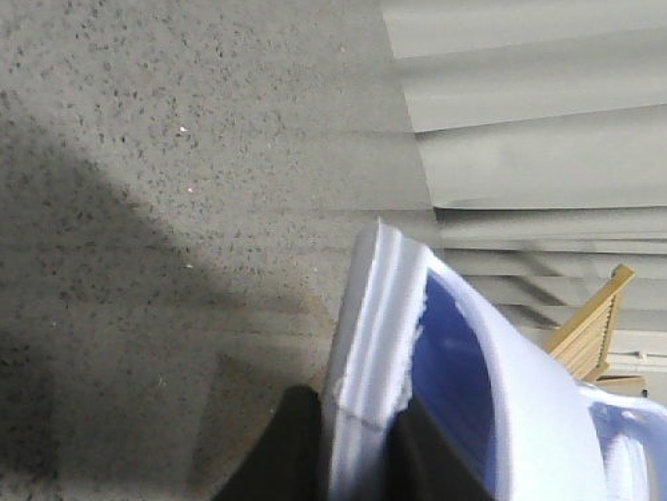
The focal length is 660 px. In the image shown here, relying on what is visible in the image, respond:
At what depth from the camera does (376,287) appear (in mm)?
109

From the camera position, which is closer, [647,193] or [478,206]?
[647,193]

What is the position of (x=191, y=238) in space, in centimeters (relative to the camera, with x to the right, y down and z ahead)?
(-6.5, -0.6, 30.4)

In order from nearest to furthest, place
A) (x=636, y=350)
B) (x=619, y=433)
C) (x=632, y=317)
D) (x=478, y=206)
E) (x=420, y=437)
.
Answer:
1. (x=420, y=437)
2. (x=619, y=433)
3. (x=478, y=206)
4. (x=632, y=317)
5. (x=636, y=350)

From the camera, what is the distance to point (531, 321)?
1.289 metres

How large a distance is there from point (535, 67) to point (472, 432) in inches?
23.44

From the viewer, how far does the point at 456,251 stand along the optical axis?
1.104 m

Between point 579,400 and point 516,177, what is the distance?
72.3 cm

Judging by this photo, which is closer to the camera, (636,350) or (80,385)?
(80,385)

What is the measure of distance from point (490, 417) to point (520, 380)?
15 millimetres

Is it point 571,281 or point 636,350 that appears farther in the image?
point 636,350

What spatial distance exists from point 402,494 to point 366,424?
0.013 m

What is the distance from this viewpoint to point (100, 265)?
0.801ft

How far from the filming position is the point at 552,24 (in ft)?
2.070

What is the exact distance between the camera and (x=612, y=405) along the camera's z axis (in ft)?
0.964

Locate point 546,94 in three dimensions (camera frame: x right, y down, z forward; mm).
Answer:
(231, -170, 712)

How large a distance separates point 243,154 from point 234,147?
1.1 cm

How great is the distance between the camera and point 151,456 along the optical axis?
27.9 cm

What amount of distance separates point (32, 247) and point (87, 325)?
3.8 centimetres

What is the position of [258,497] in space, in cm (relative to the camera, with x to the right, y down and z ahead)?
(-0.9, 2.9, 7.8)

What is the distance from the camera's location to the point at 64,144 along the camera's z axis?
8.87 inches

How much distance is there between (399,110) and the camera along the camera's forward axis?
714 millimetres

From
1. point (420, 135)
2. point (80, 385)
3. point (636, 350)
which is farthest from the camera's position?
point (636, 350)
